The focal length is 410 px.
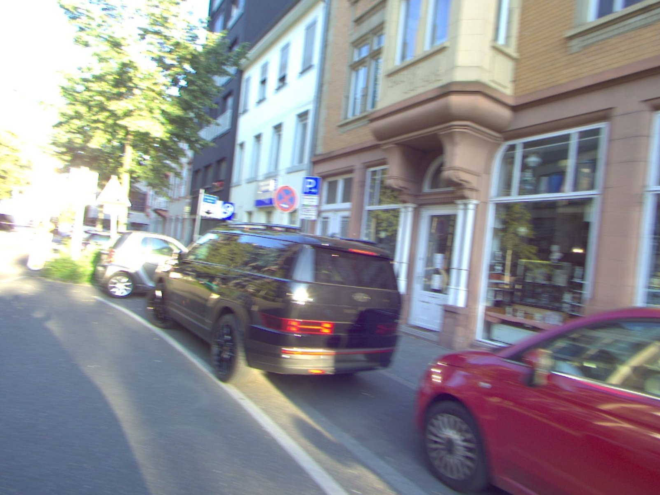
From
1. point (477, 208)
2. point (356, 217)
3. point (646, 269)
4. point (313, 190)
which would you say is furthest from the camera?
point (356, 217)

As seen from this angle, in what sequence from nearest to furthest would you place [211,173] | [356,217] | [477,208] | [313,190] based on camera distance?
[477,208] → [313,190] → [356,217] → [211,173]

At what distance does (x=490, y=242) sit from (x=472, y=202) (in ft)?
2.72

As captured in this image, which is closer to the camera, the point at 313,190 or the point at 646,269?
the point at 646,269

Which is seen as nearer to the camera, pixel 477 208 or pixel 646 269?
pixel 646 269

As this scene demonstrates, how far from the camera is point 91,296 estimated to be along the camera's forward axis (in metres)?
9.25

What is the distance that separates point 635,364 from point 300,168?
501 inches

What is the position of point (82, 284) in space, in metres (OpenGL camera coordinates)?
(-6.75, -0.97, -11.09)

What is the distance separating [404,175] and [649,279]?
4693mm

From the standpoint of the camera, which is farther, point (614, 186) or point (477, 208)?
point (477, 208)

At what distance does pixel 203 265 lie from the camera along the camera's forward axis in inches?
214

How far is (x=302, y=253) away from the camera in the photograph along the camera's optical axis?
3.93m

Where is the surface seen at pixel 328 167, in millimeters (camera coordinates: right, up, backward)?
(-28, 2393, -12789)

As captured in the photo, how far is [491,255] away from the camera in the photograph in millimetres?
7955

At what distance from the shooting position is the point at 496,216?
25.9 ft

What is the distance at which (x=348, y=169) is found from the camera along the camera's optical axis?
11.9 metres

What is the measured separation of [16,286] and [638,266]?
12.4 m

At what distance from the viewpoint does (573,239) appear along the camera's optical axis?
1449 cm

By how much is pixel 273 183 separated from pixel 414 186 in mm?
8011

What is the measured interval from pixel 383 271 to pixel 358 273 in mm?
639

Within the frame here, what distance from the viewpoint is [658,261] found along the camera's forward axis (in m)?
6.55

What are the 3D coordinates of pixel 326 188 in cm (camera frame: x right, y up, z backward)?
(-11, 186, -1345)

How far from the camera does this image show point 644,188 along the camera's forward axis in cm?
571
